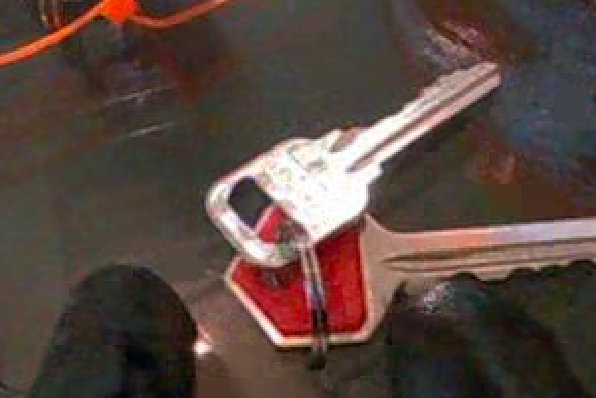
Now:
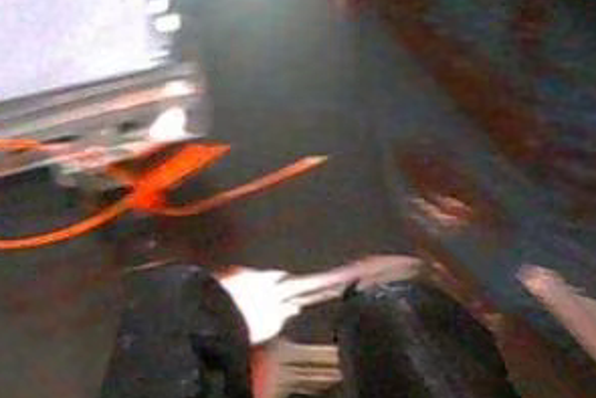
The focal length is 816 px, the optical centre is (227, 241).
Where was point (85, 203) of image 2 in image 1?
[45, 15]
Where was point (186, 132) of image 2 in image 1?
out of view
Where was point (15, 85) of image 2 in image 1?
out of view
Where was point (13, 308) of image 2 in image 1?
out of view
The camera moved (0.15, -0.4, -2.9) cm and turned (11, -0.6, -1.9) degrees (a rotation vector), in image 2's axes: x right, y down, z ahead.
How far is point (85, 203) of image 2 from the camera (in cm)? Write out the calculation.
Match in image 1: (45, 15)
Lens distortion: small
Corrected for the turn = (45, 15) rotated by (-11, 0.6, 1.9) degrees = (65, 172)
Disparity in y = 172 - 203 = -31 px
Pixels from centre = 172 - 241 = -69 px
Depth = (focal length * move down - pixels from centre * move ahead) / disparity = (816 * (-0.4) - (-69) * (-2.9)) / (-31) = (-326.4 - 200.1) / (-31) = -526.5 / (-31) = 17.0 cm
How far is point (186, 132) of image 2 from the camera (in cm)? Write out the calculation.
Match in image 1: out of view, so can't triangulate
Estimated depth ~ 15.9 cm
